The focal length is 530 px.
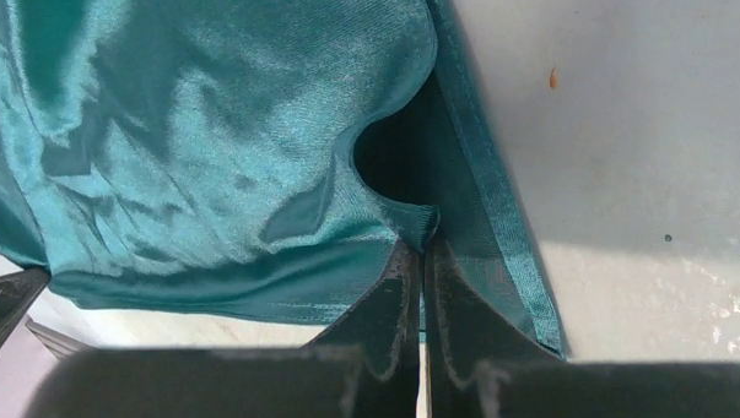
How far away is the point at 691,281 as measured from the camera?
0.114 meters

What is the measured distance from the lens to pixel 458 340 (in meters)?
0.079

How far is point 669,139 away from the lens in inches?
3.84

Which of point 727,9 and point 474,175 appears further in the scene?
point 474,175

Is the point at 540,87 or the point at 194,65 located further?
the point at 194,65

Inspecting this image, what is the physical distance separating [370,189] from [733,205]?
0.091 metres

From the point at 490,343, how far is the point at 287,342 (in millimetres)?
218

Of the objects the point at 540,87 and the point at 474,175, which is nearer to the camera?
the point at 540,87

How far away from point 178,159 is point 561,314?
15.6 centimetres

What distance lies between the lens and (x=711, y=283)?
11.1 cm

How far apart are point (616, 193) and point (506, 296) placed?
50 mm

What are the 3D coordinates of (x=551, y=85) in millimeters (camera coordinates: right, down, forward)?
(38, -26, 106)

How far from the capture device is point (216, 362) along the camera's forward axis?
0.112 ft

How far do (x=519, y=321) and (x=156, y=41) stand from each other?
0.484 ft

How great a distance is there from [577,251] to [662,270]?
2.0 centimetres

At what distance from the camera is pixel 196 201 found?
0.757 feet

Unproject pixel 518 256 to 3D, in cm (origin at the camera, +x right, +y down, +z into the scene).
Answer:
(4.0, 1.3, 13.9)

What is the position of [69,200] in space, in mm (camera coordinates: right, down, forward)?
(-174, -6, 328)

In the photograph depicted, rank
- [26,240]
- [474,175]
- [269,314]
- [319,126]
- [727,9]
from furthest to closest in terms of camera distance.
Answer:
[26,240], [269,314], [319,126], [474,175], [727,9]

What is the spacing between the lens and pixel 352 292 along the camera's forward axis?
0.204 m

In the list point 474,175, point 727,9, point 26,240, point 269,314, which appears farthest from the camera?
point 26,240

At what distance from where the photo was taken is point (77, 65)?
22.1 centimetres

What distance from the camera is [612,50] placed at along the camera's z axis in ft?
0.309
